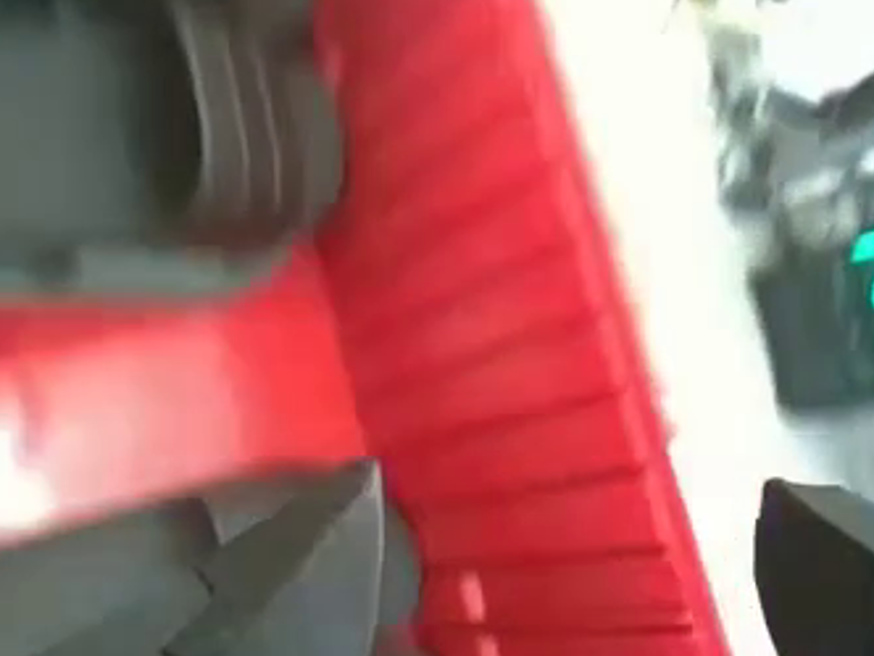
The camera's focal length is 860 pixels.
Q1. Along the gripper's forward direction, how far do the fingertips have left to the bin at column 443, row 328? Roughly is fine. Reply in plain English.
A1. Along the tool axis, the bin at column 443, row 328 sits beyond the tool tip by 11 in.

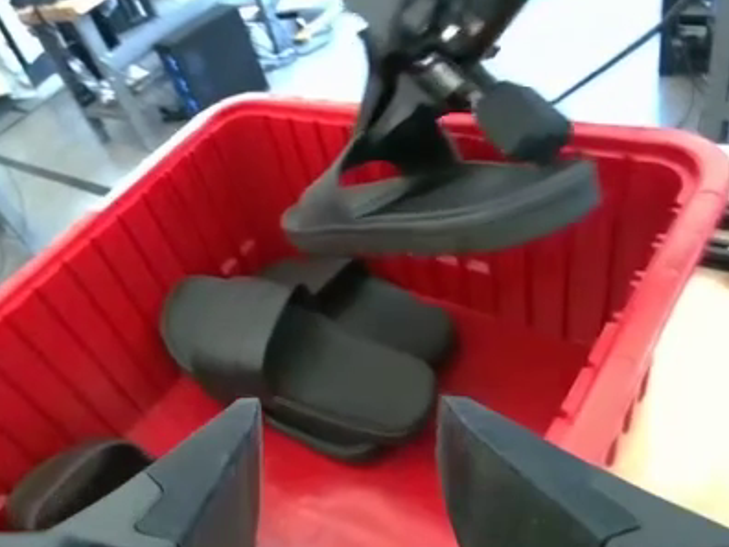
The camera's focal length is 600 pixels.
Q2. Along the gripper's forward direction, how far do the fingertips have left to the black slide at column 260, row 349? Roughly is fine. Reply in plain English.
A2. Along the tool axis, the black slide at column 260, row 349 sits beyond the tool tip by 13 in.

